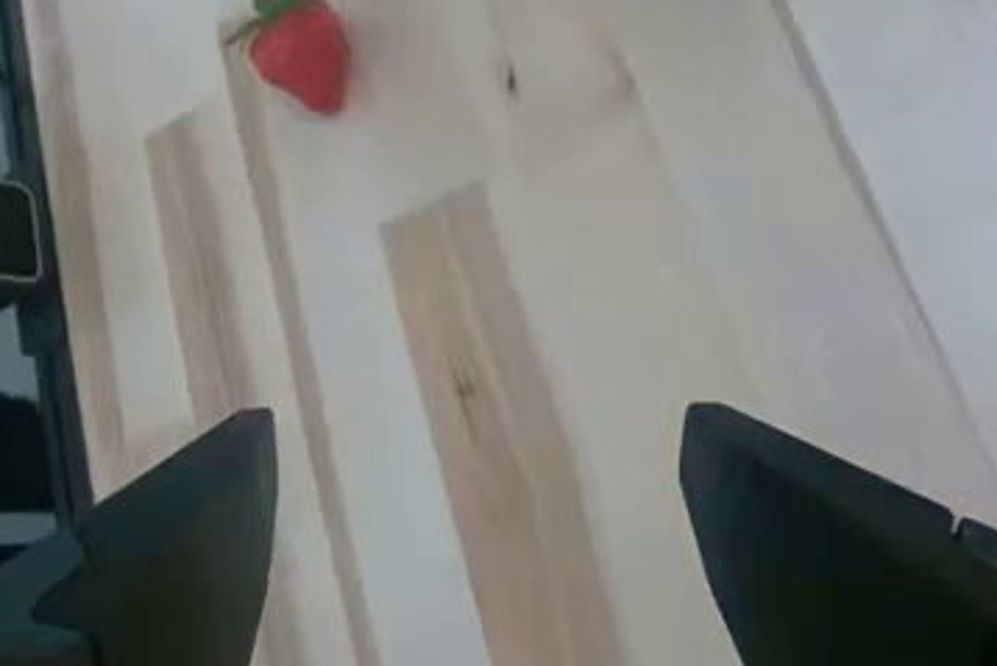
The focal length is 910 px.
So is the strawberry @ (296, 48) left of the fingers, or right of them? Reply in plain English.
With the gripper as reference, the strawberry @ (296, 48) sits to the left.
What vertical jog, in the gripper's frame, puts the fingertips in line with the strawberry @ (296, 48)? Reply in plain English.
For the arm to point straight at the strawberry @ (296, 48), its up/down shift in the gripper's frame is 2.5 cm up.
